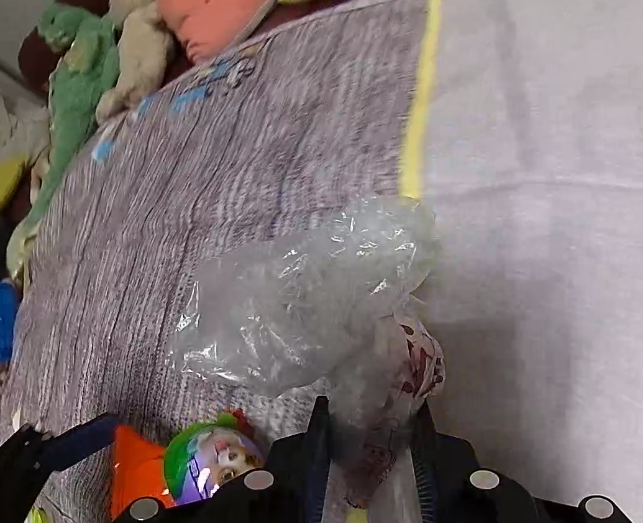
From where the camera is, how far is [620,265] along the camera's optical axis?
0.125 meters

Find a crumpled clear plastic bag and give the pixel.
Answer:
(314, 298)

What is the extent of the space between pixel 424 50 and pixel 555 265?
0.189 m

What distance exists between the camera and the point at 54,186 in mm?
729

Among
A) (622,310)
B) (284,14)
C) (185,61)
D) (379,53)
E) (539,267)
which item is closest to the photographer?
(622,310)

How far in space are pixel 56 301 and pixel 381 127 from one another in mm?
448

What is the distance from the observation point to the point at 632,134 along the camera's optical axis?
5.58 inches

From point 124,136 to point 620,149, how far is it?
56.7 centimetres

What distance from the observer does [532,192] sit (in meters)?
0.159

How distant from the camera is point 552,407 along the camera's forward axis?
119 mm

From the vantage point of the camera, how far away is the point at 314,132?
0.259 metres

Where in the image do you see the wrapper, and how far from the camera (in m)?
(134, 471), 0.158 m

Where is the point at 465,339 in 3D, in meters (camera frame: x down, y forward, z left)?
(0.032, 0.150, -0.060)

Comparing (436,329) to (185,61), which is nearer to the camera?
(436,329)

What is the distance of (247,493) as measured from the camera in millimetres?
68

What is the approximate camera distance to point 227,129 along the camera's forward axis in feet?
1.070

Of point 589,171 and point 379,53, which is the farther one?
point 379,53

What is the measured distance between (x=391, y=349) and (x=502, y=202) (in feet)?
0.355

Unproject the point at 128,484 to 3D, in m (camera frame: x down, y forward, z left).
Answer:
(0.110, 0.156, 0.106)
